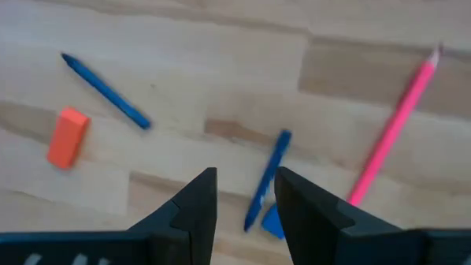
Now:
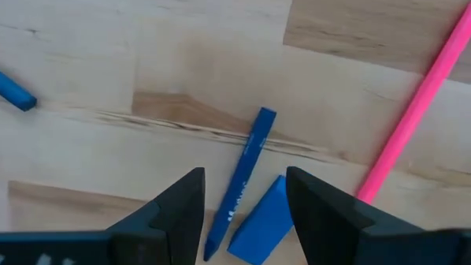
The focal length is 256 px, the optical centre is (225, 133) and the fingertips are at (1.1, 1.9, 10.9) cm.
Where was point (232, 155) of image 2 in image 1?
[264, 159]
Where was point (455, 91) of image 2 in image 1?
[421, 120]
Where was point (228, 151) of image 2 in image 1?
[261, 157]
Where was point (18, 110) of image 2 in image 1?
[140, 129]
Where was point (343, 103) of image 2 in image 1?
[339, 128]
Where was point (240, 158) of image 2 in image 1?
[268, 162]
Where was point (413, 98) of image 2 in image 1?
[389, 125]
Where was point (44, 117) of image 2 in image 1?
[154, 134]
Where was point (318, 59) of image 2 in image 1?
[320, 100]
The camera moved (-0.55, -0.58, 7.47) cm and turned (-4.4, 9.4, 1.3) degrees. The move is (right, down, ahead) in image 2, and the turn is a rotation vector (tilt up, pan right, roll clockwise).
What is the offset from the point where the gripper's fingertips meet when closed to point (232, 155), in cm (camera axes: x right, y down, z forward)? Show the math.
In image 1: (264, 159)
Lens distortion: small
Without the rotation = (264, 159) rotated by (4.4, -9.4, -1.3) degrees = (222, 139)
Parallax in y = 139 - 155 = -16 px
Pixels from centre = 139 - 133 = 6 px
Depth = (focal length * move down - pixels from centre * move ahead) / parallax = (256 * (-0.58) - 6 * 7.47) / (-16) = (-148.48 - 44.82) / (-16) = -193.3 / (-16) = 12.1 cm
Right of the camera = (x - centre x) * depth / focal length = (232 - 225) * 12.1 / 256 = 0.3 cm
Down from the camera = (y - centre y) * depth / focal length = (155 - 133) * 12.1 / 256 = 1.0 cm
Offset = (right, down, depth) - fingertips = (0.3, 1.0, 12.1) - (1.1, 1.9, 10.9) = (-0.8, -0.9, 1.2) cm
Would the fingertips close on that exact spot? maybe
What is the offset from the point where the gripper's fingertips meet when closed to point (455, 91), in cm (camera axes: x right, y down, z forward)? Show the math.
In image 1: (421, 120)
Lens distortion: small
Without the rotation = (421, 120) rotated by (4.4, -9.4, -1.3) degrees = (362, 99)
Parallax in x = 362 - 455 = -93 px
Pixels from centre = 362 - 225 = 137 px
Depth = (focal length * move right - pixels from centre * move ahead) / parallax = (256 * (-0.55) - 137 * 7.47) / (-93) = (-140.8 - 1023.39) / (-93) = -1164.19 / (-93) = 12.5 cm
Right of the camera ~ 11.4 cm
Down from the camera ~ -2.0 cm
Offset = (right, down, depth) - fingertips = (11.4, -2.0, 12.5) - (1.1, 1.9, 10.9) = (10.3, -3.9, 1.6) cm
Would the fingertips close on that exact spot? no
